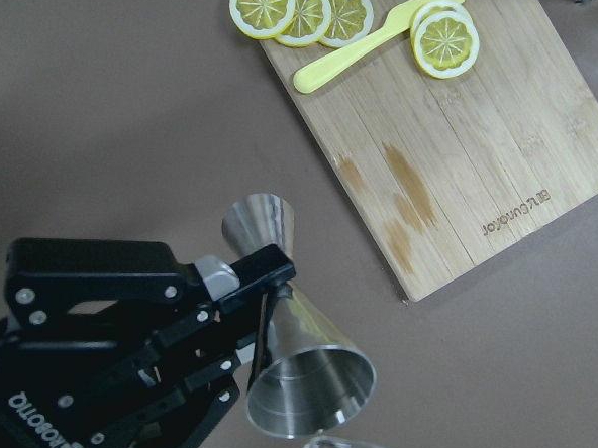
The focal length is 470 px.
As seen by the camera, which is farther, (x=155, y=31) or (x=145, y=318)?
(x=155, y=31)

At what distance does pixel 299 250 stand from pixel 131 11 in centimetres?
26.6

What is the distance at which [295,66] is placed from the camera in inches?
16.25

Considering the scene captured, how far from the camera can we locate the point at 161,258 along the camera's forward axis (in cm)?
18.1

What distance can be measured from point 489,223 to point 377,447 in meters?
0.223

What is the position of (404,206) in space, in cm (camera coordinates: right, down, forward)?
(9.4, -1.6, 41.6)

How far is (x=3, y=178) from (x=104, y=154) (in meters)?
0.092

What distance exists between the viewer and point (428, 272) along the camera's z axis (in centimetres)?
41.6

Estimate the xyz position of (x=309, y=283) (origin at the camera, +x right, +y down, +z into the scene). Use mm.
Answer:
(10, 54, 429)

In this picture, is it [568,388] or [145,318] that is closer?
[145,318]

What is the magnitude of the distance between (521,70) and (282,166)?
23.3 cm

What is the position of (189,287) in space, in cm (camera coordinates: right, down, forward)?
(-4.3, 2.5, 18.4)

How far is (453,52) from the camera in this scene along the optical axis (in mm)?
410

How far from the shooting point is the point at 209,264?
0.195 meters

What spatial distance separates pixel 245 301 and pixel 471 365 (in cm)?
31.1

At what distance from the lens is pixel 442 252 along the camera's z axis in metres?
0.416

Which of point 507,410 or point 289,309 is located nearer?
point 289,309

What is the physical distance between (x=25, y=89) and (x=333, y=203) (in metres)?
0.297

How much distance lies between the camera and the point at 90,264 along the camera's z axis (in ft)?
0.535

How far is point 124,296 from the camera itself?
0.169 m

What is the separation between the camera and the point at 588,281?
43.8 cm
